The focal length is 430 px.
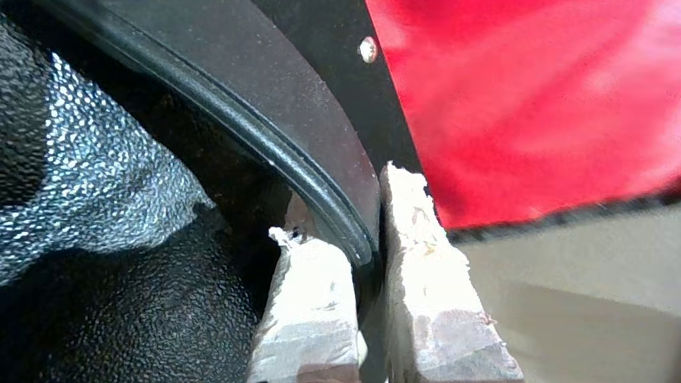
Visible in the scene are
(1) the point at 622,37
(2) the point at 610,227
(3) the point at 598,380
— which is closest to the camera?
(1) the point at 622,37

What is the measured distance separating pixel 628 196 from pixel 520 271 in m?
0.116

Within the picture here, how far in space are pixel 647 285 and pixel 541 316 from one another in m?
0.101

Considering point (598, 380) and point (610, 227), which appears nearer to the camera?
point (610, 227)

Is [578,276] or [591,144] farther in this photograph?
[578,276]

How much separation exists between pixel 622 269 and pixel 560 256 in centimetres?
3.8

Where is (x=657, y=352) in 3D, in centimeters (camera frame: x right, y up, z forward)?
(22.7, -11.5, 31.3)

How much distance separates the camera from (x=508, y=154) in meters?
0.244

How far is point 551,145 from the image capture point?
0.240m

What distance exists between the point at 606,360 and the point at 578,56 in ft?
0.876

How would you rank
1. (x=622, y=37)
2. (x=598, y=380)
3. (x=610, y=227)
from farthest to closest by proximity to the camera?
(x=598, y=380), (x=610, y=227), (x=622, y=37)

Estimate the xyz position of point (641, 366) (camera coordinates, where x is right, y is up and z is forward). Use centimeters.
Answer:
(22.9, -13.4, 33.3)

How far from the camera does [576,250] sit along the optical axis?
0.301m

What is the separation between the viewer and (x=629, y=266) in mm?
283

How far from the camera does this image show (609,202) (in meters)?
0.260

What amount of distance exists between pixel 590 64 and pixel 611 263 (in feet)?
0.476

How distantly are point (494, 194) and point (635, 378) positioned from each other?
22.3 centimetres

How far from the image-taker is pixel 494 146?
0.797 ft

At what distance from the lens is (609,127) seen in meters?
0.230

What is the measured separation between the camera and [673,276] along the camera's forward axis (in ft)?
0.881

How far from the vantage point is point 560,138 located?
236 mm

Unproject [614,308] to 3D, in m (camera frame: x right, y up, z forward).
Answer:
(0.196, -0.084, 0.314)
